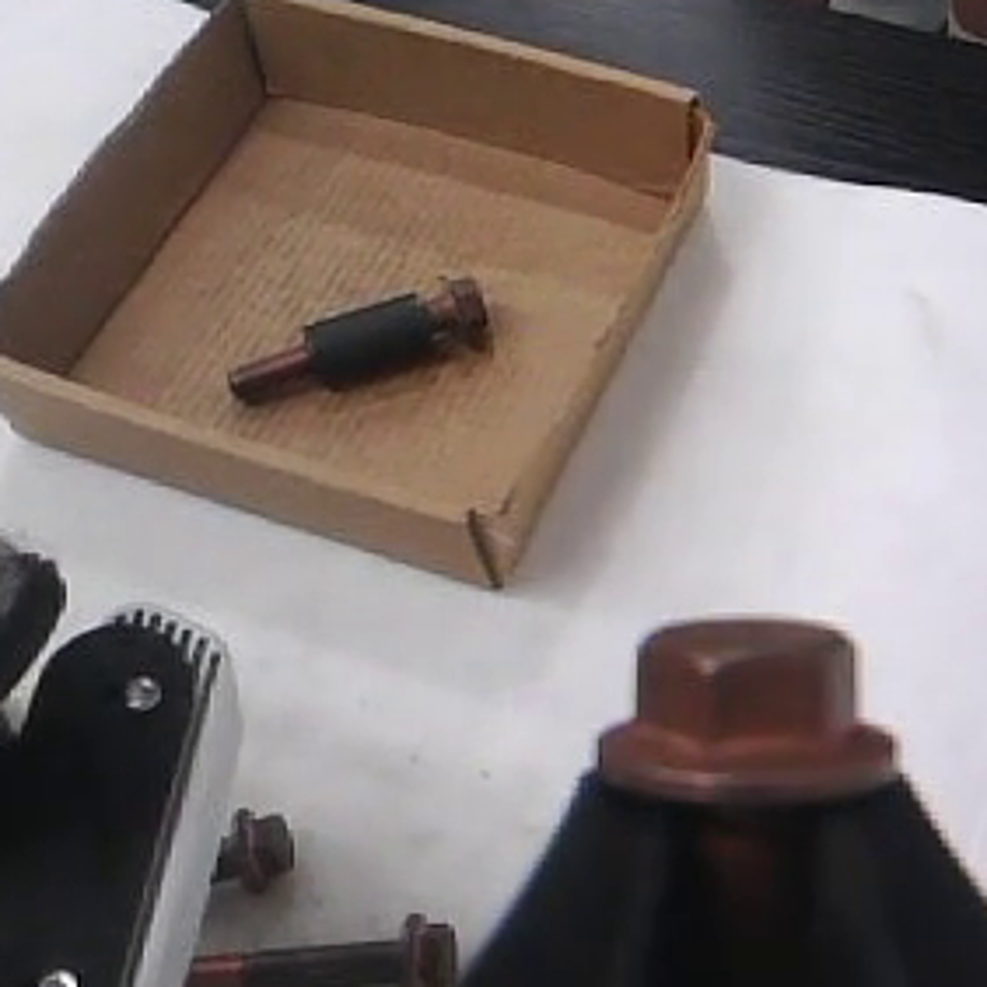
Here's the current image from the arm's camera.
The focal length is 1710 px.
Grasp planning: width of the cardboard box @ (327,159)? Roughly 0.166 m.
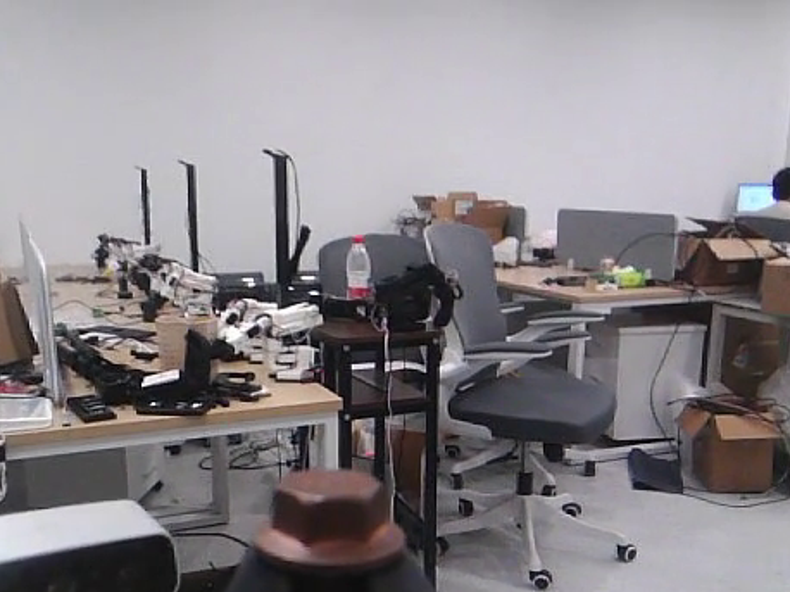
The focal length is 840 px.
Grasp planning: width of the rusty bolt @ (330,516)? Roughly 0.016 m.
